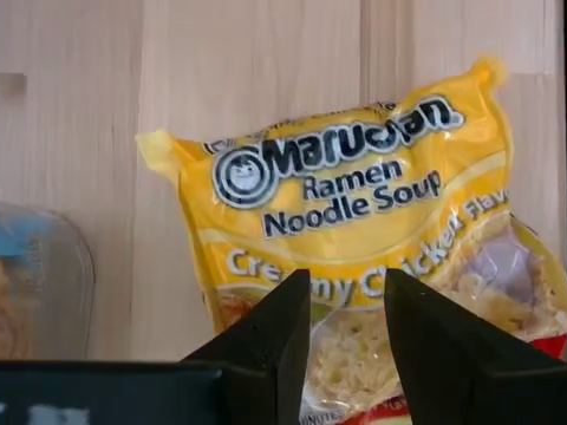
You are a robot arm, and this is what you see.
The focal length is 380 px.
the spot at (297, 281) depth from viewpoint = 94 millimetres
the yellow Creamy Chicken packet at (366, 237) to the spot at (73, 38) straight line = 149 millimetres
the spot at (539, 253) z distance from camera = 129 millimetres
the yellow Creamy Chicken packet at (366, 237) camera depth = 130 millimetres
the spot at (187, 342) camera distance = 159 millimetres
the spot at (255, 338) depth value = 66 millimetres
